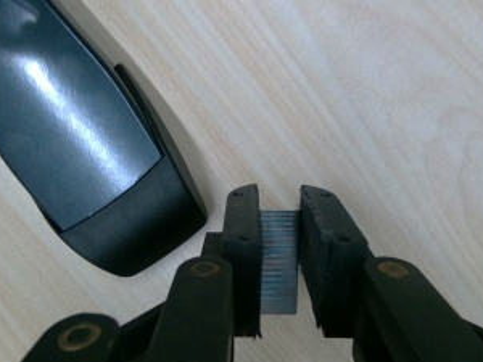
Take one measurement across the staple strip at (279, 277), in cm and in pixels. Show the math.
Actual size ~ 2.9 cm
Opposite edges: (279, 211), (279, 314)
Size in the image = 314 - 211 = 103 px
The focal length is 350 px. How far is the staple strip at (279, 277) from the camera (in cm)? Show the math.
Distance = focal length * actual size / size in the image = 350 * 2.9 / 103 = 9.9 cm
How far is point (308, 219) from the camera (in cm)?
8.9
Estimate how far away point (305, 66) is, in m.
0.125
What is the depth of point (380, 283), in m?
0.065
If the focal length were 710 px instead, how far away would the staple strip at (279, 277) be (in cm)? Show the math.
Distance = focal length * actual size / size in the image = 710 * 2.9 / 103 = 20.0 cm
